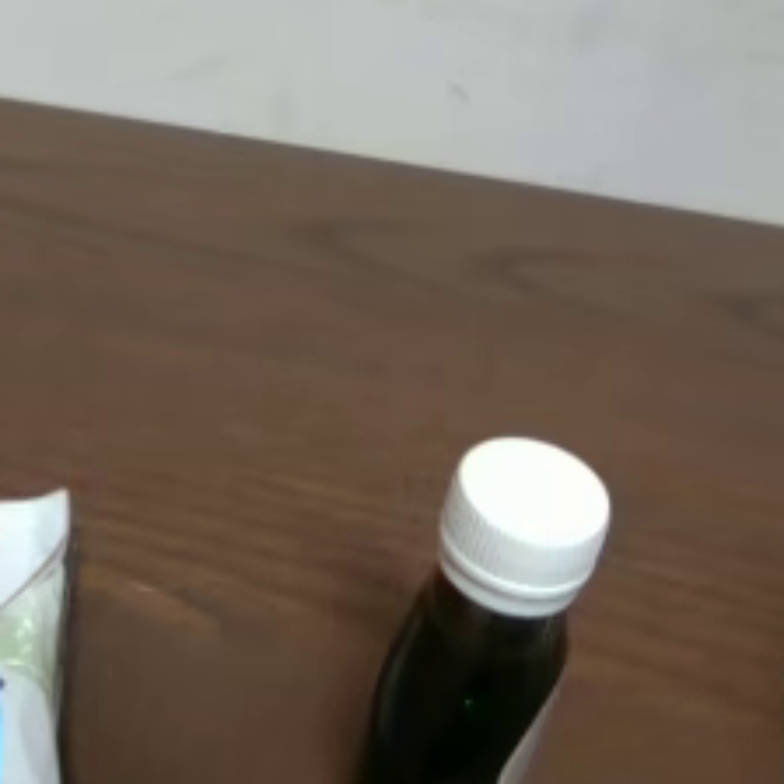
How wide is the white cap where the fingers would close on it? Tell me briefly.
Probably around 2.8 cm.
